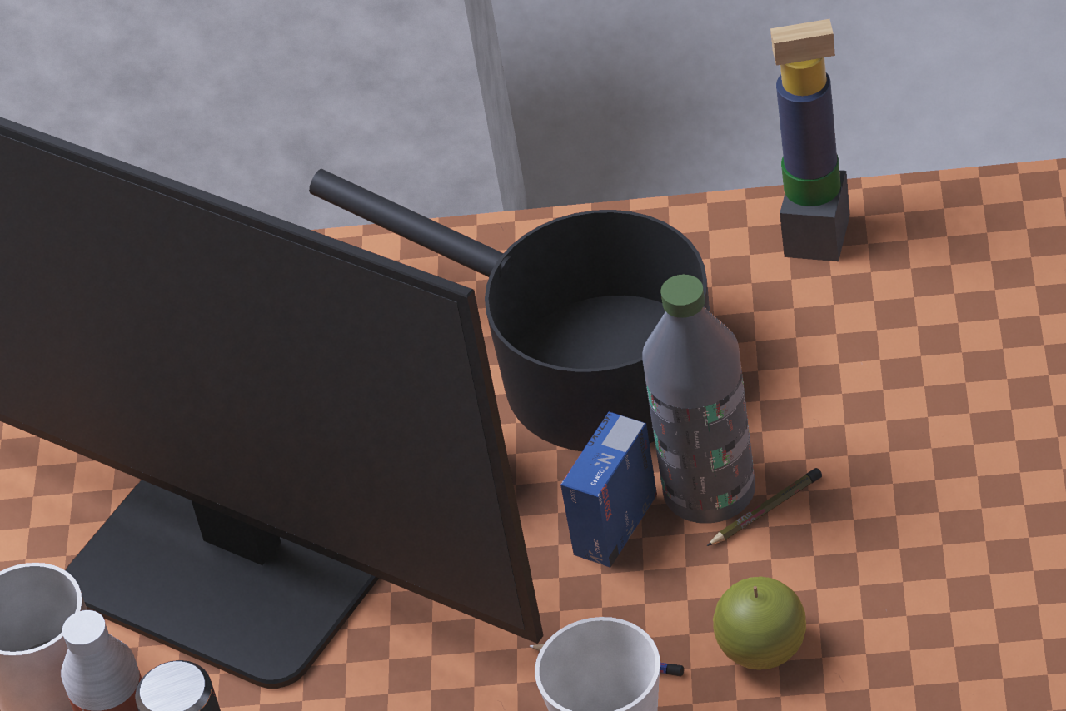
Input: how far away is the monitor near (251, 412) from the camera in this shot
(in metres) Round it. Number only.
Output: 2.4
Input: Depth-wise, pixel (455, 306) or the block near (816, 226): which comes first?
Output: pixel (455, 306)
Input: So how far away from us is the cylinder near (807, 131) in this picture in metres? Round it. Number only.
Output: 2.6
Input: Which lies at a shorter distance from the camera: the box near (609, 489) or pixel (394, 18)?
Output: box near (609, 489)
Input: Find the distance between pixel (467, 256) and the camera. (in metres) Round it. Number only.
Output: 2.7
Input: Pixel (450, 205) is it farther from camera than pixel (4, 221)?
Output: yep
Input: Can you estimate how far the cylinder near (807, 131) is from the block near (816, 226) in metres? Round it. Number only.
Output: 0.1
